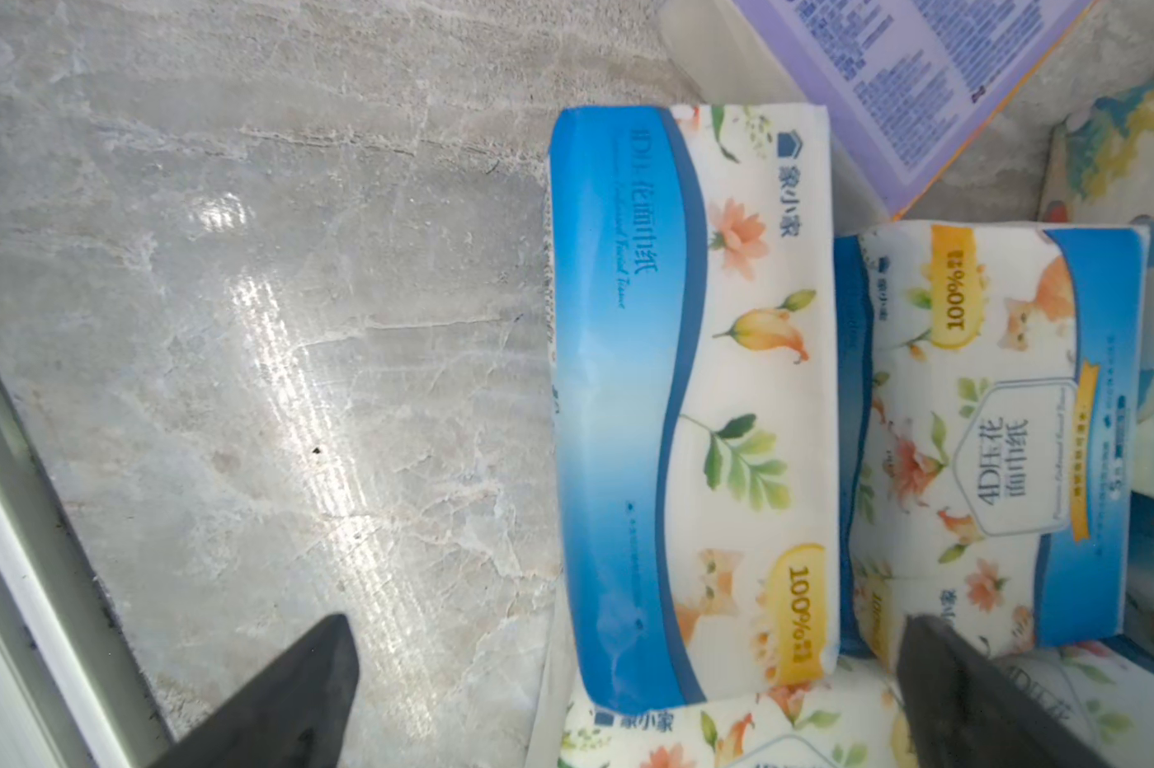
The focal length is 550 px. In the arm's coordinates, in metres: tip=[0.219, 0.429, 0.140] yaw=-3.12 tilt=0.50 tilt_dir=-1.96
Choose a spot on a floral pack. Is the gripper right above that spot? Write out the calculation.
Floral pack: at (697, 402)
Going straight down, the gripper lands at: (612, 560)
Error right in the picture ≈ 0.020 m
Error up in the picture ≈ 0.035 m
Picture right, in the arm's axes = (cos(yaw), sin(yaw)) = (cos(-3.12), sin(-3.12)) = (-1.000, -0.022)
Picture up, in the arm's axes = (-sin(yaw), cos(yaw)) = (0.022, -1.000)
Move = error right · picture right + error up · picture up = 0.020 · (-1.000, -0.022) + 0.035 · (0.022, -1.000) = (-0.019, -0.035) m
Target = tip + move = (0.219, 0.429) + (-0.019, -0.035) = (0.200, 0.394) m
Length of the move = √((-0.019)² + (-0.035)²) = 0.040 m
Lined up (within 0.02 m)? 0.040 ≥ 0.02, so no
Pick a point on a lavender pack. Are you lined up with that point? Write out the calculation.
Lavender pack: at (930, 0)
Going straight down, the gripper lands at: (612, 560)
Error right in the picture ≈ 0.104 m
Error up in the picture ≈ 0.148 m
Picture right, in the arm's axes = (cos(yaw), sin(yaw)) = (cos(-3.12), sin(-3.12)) = (-1.000, -0.022)
Picture up, in the arm's axes = (-sin(yaw), cos(yaw)) = (0.022, -1.000)
Move = error right · picture right + error up · picture up = 0.104 · (-1.000, -0.022) + 0.148 · (0.022, -1.000) = (-0.101, -0.150) m
Target = tip + move = (0.219, 0.429) + (-0.101, -0.150) = (0.118, 0.279) m
Length of the move = √((-0.101)² + (-0.150)²) = 0.181 m
Lined up (within 0.02 m)? 0.181 ≥ 0.02, so no
